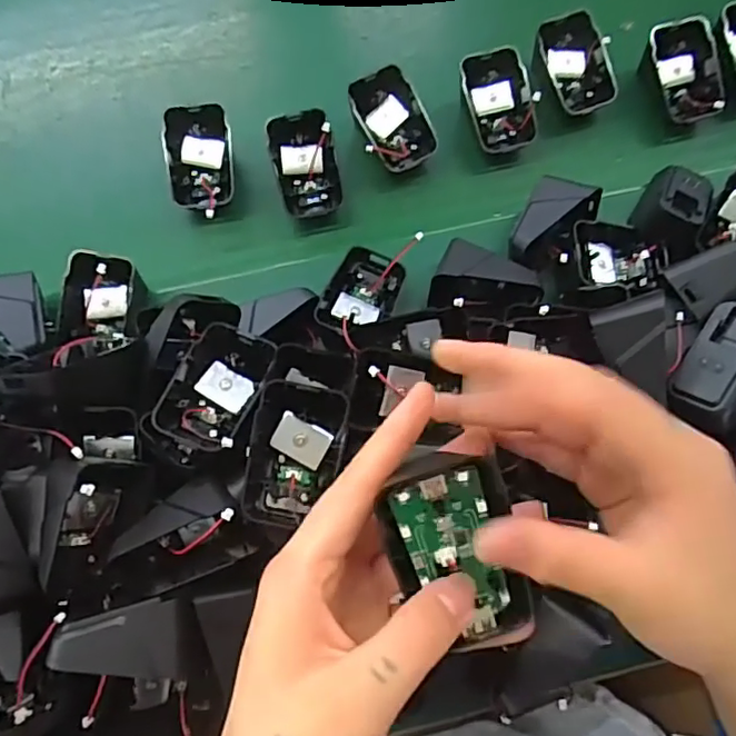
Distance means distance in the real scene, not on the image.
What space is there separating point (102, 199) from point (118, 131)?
0.055 m

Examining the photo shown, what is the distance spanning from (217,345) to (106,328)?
0.343 feet

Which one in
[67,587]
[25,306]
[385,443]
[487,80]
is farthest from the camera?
[487,80]

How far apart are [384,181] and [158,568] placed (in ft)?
0.996

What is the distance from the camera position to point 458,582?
0.219m

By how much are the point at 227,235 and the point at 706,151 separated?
1.196ft

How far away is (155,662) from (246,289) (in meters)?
0.242

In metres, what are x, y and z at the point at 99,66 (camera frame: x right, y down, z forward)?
(-0.210, -0.236, 0.485)

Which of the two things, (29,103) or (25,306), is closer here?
(25,306)

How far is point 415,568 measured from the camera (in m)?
0.221

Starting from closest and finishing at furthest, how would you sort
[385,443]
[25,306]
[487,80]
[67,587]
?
[385,443]
[67,587]
[25,306]
[487,80]

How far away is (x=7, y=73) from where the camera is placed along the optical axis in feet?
1.584

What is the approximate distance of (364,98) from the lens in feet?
1.422

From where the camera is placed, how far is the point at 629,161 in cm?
46.0

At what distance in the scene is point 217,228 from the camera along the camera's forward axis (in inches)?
17.70

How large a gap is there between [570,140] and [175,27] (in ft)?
1.074

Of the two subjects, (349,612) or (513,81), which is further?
(513,81)

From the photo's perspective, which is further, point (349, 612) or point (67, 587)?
point (67, 587)

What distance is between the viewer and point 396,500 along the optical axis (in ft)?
0.703

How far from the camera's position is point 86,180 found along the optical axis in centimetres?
46.1

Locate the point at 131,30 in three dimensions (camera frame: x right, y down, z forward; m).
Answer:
(-0.191, -0.273, 0.502)

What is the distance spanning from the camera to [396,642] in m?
0.200

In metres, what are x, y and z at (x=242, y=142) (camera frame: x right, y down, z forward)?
(-0.093, -0.168, 0.463)
